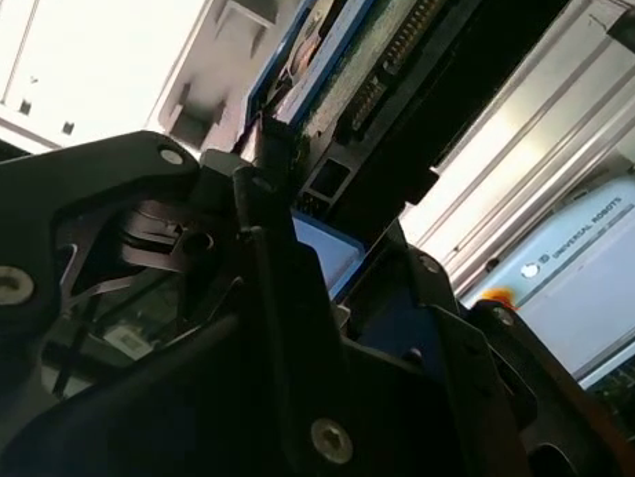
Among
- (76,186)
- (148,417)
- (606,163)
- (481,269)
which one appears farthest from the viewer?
(481,269)

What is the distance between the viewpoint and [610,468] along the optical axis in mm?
97

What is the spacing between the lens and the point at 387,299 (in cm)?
12.9

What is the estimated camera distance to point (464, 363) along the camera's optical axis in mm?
98

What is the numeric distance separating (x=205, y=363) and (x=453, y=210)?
50.7 cm

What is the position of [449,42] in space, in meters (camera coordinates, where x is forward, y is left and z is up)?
(0.114, -0.028, 0.041)

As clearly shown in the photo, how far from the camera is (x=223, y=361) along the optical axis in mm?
79

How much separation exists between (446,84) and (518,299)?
506mm

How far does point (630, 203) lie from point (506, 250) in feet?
0.40

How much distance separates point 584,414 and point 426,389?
0.04 m

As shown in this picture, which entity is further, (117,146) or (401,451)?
(117,146)

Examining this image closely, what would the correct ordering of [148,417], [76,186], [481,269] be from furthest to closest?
1. [481,269]
2. [76,186]
3. [148,417]

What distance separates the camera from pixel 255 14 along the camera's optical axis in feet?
1.25

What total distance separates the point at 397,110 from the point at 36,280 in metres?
0.08

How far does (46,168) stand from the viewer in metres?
0.09

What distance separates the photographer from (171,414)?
0.07 metres

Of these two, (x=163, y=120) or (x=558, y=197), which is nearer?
(x=163, y=120)

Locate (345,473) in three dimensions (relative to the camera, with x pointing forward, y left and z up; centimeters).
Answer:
(6.7, -0.3, -2.8)

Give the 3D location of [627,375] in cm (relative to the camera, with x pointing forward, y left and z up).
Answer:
(193.2, -104.5, -46.0)

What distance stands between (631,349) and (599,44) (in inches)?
14.64

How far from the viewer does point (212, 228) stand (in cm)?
11.5

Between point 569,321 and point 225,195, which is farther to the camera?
point 569,321

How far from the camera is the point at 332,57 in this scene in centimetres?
14.3
